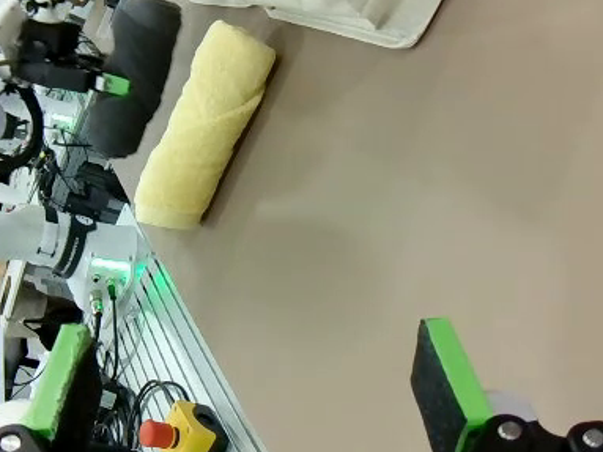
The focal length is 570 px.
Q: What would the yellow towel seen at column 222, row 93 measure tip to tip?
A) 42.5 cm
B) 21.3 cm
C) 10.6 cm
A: B
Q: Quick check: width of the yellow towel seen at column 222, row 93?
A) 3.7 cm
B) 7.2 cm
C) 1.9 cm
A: B
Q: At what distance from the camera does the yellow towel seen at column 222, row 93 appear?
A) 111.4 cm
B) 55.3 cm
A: B
